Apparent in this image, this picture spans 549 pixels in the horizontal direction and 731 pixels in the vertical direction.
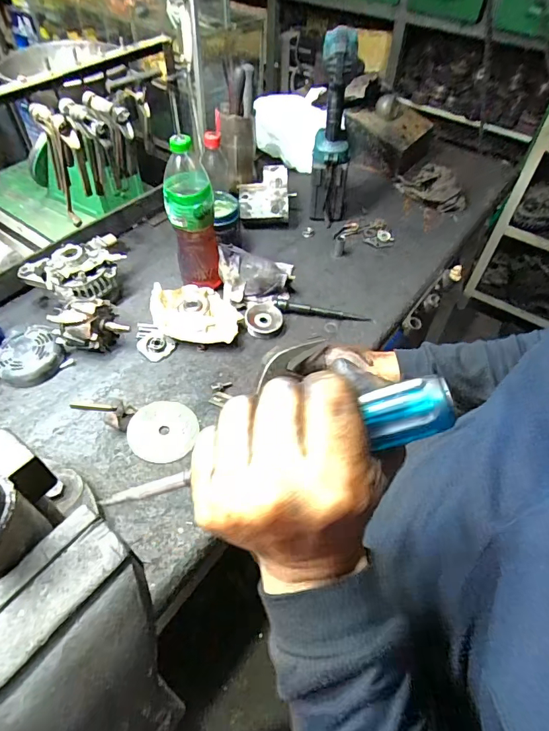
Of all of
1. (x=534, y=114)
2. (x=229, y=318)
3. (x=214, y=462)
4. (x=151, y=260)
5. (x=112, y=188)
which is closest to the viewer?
(x=214, y=462)

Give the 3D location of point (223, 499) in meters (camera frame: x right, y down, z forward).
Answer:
(-0.024, 0.062, 0.202)

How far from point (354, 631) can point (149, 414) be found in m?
0.485

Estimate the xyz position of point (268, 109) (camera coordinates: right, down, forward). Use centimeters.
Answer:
(-1.5, -61.7, 104.6)

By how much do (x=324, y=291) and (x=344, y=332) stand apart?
0.319ft

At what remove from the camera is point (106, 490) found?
579mm

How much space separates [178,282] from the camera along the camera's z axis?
0.829m

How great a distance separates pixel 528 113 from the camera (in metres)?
1.655

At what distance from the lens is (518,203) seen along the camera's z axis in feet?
5.029

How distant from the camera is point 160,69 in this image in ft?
3.046

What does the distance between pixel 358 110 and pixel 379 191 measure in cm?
22.5

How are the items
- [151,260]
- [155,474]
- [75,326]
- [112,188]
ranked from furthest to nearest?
[112,188]
[151,260]
[75,326]
[155,474]

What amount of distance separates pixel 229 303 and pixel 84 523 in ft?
1.755

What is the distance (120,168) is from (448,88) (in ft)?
5.243

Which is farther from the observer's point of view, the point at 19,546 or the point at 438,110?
the point at 438,110

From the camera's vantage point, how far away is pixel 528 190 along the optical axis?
1.497 metres

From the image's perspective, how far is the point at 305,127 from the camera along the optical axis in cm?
112.7

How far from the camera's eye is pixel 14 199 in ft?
3.270

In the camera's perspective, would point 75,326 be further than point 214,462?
Yes

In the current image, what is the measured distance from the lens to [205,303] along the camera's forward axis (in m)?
0.751

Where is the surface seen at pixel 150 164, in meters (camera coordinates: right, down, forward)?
(-0.246, -0.399, 0.859)

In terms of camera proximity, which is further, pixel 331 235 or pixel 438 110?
pixel 438 110

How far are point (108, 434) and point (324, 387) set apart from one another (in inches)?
20.49
